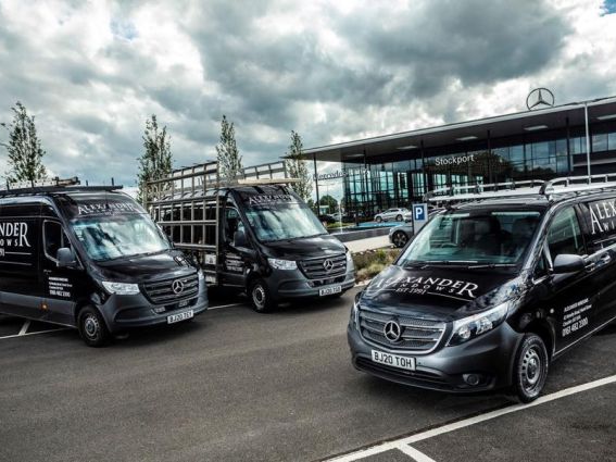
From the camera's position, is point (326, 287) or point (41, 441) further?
point (326, 287)

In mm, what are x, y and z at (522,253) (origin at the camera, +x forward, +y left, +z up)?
(4824, -2035, -217)

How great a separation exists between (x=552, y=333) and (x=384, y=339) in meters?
1.57

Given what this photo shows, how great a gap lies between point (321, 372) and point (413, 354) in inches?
65.0

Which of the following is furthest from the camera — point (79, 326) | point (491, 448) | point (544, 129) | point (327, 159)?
point (327, 159)

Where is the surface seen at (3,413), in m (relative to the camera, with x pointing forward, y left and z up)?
(5.14, 3.05, -1.83)

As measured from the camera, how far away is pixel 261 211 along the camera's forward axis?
9.86 m

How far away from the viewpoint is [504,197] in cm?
609

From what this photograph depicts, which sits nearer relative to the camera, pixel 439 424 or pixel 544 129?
pixel 439 424

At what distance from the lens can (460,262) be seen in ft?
16.8

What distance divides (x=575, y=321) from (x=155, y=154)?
831 inches

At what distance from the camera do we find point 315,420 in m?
4.41

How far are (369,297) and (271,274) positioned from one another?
4336 millimetres

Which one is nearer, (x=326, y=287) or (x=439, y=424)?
(x=439, y=424)

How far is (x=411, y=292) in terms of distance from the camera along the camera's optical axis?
182 inches

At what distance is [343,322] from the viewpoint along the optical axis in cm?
804

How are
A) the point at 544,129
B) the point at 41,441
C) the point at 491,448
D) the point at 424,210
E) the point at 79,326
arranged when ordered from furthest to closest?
the point at 544,129 > the point at 424,210 > the point at 79,326 > the point at 41,441 > the point at 491,448

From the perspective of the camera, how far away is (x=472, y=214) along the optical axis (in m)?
5.60

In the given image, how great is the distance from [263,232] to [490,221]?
16.4ft

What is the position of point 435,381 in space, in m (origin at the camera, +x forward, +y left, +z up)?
(4.19, -1.05, -1.24)

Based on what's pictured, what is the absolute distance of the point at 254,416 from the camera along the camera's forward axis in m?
4.57

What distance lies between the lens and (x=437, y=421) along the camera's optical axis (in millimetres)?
4249

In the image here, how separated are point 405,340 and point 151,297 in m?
4.33
